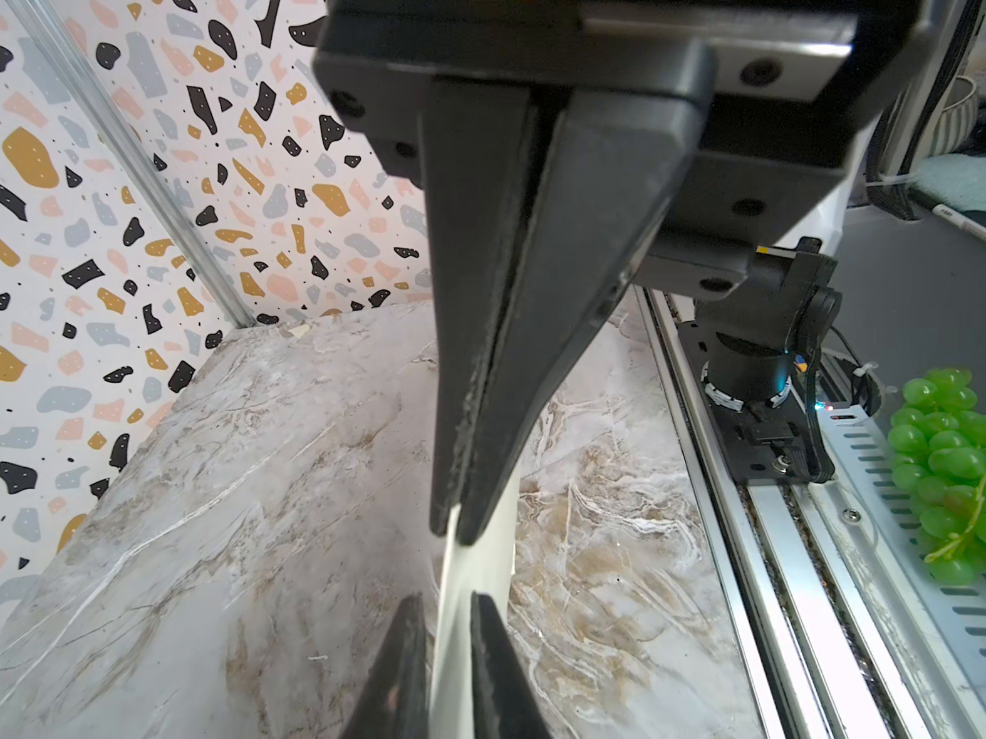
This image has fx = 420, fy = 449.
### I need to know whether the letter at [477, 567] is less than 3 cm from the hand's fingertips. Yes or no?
Yes.

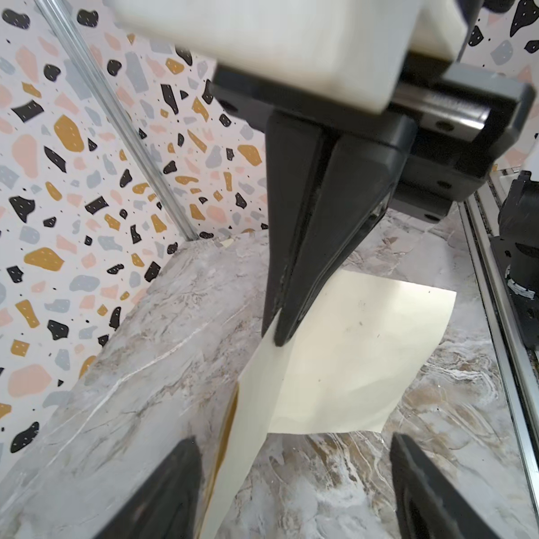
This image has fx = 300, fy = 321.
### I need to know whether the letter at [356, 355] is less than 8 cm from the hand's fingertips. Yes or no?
No.

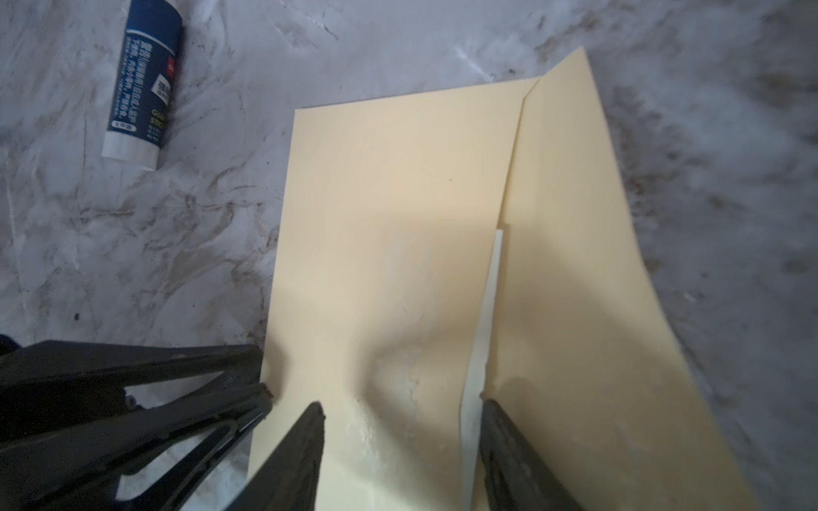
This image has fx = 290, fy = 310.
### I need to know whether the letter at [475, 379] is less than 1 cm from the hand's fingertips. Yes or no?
No.

